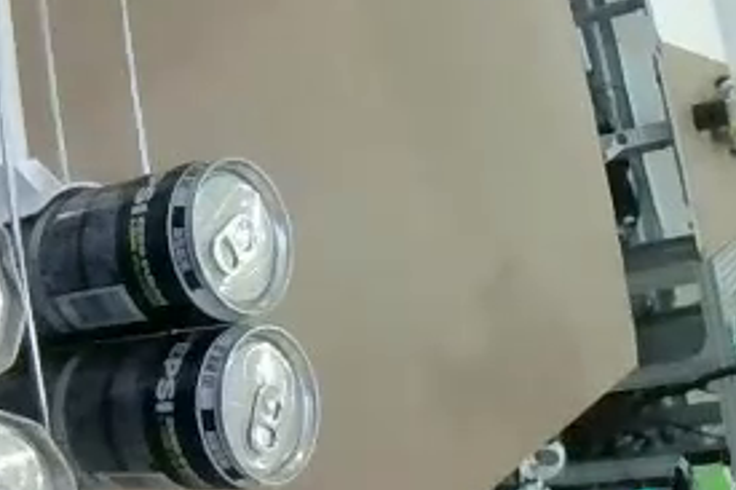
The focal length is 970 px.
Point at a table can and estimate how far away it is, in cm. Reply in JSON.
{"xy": [180, 247], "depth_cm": 30.2}
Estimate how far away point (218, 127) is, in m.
0.560
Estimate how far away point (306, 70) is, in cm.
65.3
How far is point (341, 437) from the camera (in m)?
0.614
